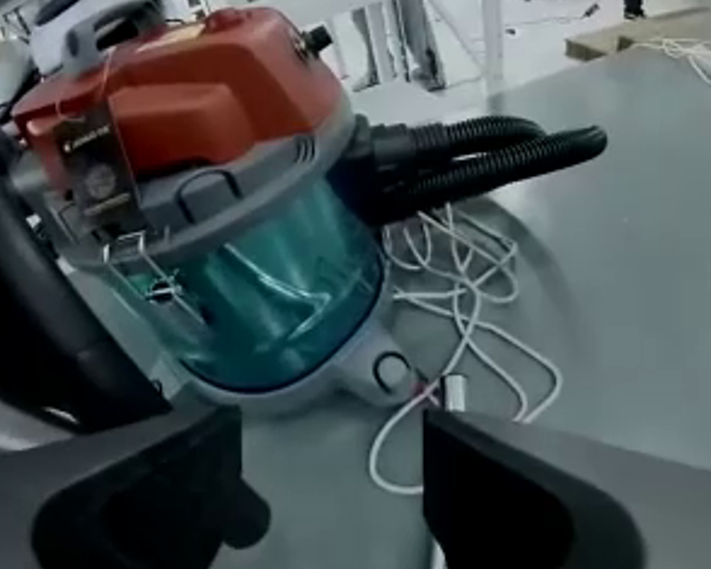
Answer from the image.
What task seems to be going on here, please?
Handling a vacuum cleaner or its cord

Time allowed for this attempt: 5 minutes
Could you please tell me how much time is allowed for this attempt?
The time allowed for this attempt is 5 minutes.

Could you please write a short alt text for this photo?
A red and grey vacuum cleaner with a clear teal tank stands on a grey surface beside a tangled pale cord, seen from between two black gripper jaws.

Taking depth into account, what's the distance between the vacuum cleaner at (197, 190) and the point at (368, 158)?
Approx. 6.6 inches

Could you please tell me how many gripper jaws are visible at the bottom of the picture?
There are two gripper jaws visible.

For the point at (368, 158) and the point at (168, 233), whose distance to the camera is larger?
The point at (368, 158)

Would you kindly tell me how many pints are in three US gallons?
There are 24 US pints in three US gallons.

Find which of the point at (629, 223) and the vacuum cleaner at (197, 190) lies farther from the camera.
The point at (629, 223)

